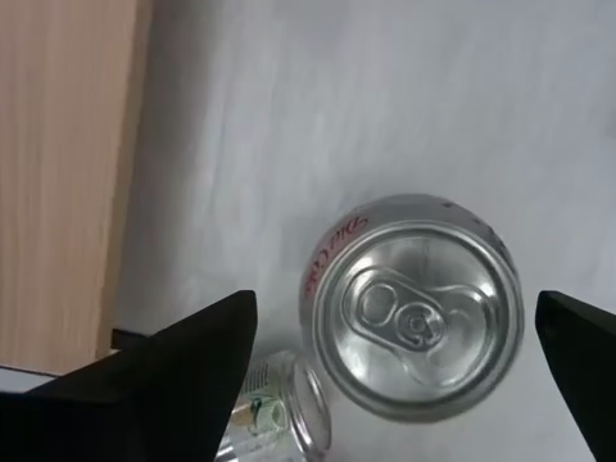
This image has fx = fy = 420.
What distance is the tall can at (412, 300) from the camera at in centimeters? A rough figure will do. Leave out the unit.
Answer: 11
